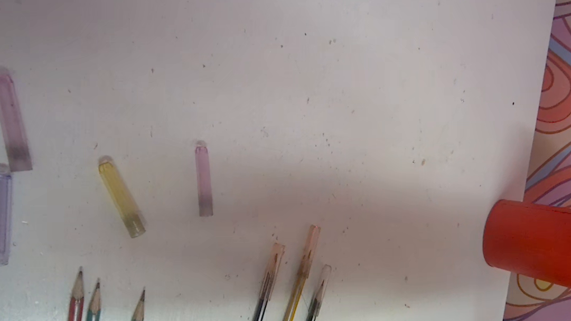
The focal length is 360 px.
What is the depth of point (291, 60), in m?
0.295
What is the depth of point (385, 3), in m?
0.355
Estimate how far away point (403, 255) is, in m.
0.428
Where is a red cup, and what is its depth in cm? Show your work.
Location: (562, 245)
Endpoints: (546, 280), (563, 208)
Size in pixels = √((563 − 546)² + (280 − 208)²) = 74 px
Actual size ≈ 9.6 cm
Distance from the camera = focal length × actual size / size in pixels = 360 × 9.6 / 74 = 46.7 cm
